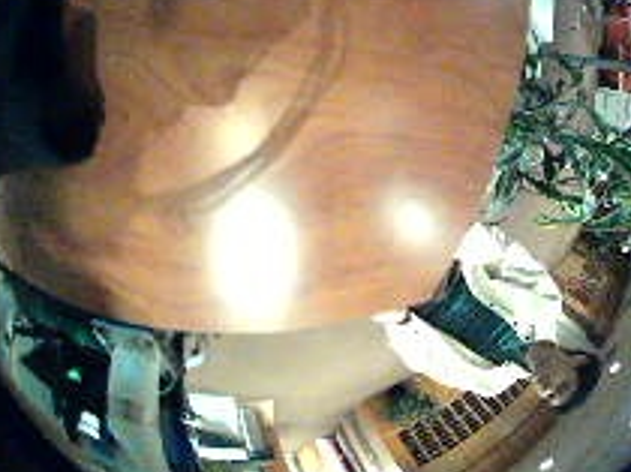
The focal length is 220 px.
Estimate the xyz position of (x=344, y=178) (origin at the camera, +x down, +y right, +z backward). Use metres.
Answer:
(-0.050, 0.025, -0.196)

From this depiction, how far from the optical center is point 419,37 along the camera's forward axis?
127 millimetres

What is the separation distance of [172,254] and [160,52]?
0.554 feet

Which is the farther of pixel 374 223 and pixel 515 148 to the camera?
pixel 515 148

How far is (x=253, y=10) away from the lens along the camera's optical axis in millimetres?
98

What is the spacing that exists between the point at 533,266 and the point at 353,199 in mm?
815

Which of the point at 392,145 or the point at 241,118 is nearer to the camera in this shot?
the point at 241,118

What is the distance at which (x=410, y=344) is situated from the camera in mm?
754

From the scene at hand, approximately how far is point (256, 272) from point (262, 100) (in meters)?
0.165

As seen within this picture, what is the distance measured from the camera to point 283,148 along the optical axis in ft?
0.545

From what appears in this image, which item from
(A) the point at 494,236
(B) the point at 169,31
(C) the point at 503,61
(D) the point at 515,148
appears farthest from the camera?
(A) the point at 494,236

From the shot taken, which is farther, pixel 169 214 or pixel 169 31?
pixel 169 214

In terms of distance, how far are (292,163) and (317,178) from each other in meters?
0.026

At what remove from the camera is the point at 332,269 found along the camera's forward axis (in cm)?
26.3

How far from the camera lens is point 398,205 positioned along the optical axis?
0.234 m

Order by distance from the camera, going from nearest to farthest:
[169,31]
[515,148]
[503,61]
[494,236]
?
[169,31]
[503,61]
[515,148]
[494,236]

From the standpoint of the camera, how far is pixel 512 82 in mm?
173

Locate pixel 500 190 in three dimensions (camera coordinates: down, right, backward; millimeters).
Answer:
(-83, 485, -474)

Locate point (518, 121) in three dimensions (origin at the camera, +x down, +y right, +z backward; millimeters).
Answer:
(-233, 488, -358)

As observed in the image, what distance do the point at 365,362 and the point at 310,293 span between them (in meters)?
2.581

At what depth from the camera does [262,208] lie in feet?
0.639

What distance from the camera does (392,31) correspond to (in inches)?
4.78

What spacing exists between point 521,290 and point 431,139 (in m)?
0.722
